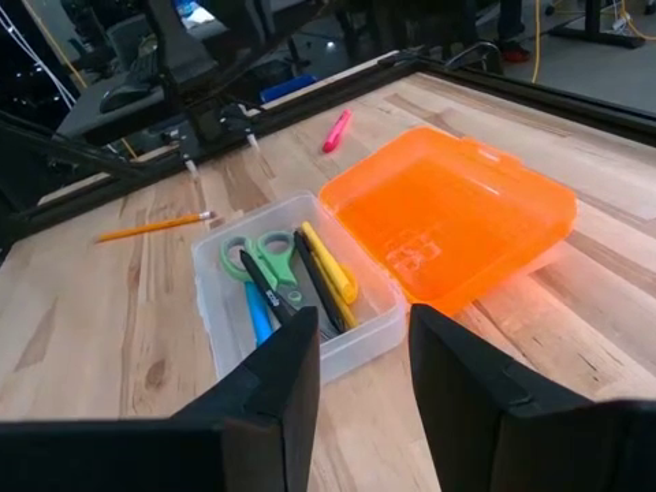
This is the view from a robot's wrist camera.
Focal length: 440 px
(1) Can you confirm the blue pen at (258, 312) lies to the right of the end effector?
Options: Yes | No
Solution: No
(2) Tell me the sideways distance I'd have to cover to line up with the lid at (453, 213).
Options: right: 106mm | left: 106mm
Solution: right: 106mm
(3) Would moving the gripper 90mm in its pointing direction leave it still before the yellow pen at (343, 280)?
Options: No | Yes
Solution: Yes
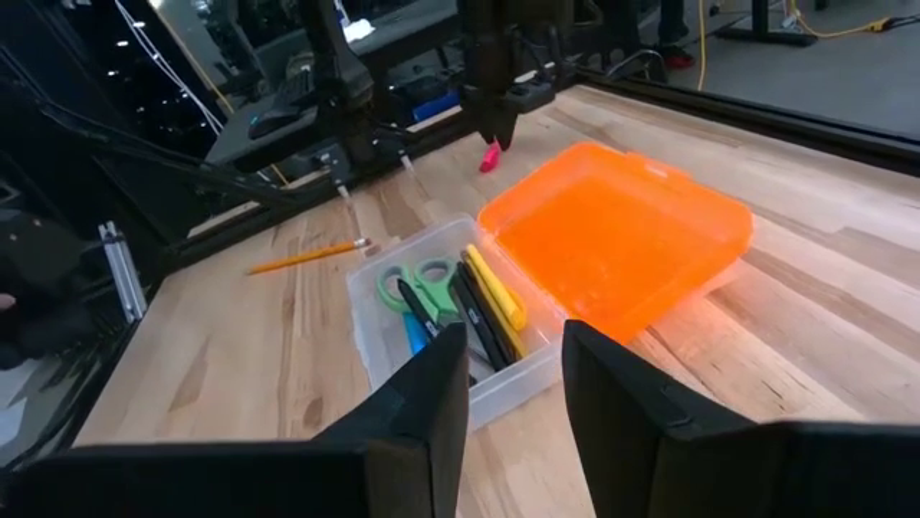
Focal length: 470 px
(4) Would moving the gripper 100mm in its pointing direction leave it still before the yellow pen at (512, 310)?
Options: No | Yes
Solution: Yes
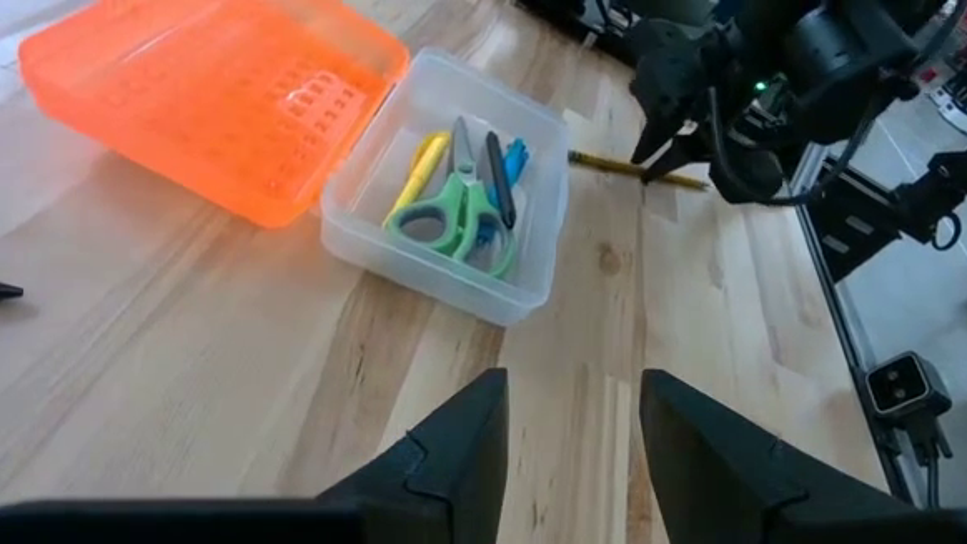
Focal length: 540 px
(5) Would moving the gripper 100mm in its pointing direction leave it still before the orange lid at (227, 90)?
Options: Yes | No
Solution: Yes
